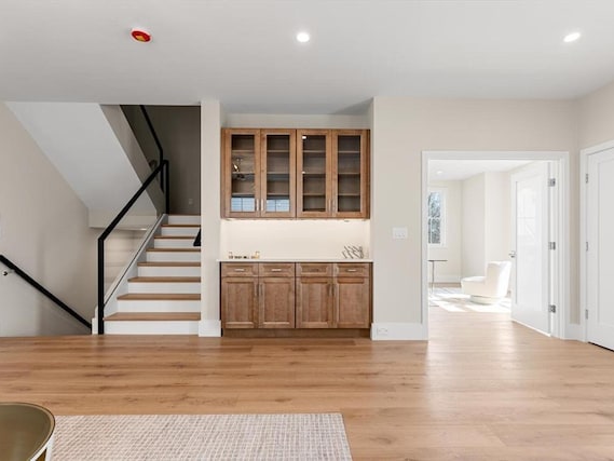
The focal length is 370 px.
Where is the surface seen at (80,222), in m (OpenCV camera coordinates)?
(-3.63, -0.12, 5.91)

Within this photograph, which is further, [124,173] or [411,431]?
[124,173]

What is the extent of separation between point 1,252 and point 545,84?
21.1ft

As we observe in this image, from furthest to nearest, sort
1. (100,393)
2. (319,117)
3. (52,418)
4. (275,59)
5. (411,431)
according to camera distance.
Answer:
(319,117) → (275,59) → (100,393) → (411,431) → (52,418)

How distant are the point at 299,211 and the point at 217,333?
5.82 ft

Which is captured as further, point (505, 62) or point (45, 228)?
point (45, 228)

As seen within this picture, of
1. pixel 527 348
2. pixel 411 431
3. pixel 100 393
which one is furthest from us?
pixel 527 348

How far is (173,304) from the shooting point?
471 centimetres

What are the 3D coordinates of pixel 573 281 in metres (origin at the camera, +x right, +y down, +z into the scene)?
(3.15, 0.60, 4.31)

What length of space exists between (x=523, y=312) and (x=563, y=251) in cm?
113

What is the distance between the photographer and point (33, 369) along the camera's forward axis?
3.28 m

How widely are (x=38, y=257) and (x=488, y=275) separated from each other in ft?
23.3

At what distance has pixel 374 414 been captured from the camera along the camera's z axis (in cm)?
246

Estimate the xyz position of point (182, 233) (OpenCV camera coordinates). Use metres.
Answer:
(-2.06, 0.05, 6.11)

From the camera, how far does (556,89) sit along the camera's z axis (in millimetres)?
3995

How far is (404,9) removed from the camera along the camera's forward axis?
2.60 meters

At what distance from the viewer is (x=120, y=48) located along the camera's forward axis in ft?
10.3

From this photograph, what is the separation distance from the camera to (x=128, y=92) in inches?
163

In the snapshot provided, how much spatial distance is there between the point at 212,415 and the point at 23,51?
3418 millimetres

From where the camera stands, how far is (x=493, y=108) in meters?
4.35

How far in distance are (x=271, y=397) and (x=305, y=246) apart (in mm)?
2549

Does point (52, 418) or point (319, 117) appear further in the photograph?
point (319, 117)

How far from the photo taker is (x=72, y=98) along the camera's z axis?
438 cm
